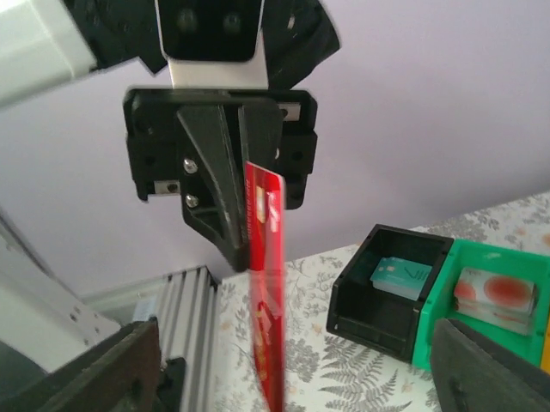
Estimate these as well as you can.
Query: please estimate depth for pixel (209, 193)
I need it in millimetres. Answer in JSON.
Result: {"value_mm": 184}
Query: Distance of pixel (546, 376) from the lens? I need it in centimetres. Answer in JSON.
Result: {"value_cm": 6.0}
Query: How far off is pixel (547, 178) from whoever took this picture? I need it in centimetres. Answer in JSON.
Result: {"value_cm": 68.5}
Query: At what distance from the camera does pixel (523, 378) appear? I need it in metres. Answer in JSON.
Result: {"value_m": 0.062}
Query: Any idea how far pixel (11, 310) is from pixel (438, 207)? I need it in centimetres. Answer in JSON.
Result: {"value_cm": 67.0}
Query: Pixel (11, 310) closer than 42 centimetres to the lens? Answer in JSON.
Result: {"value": true}
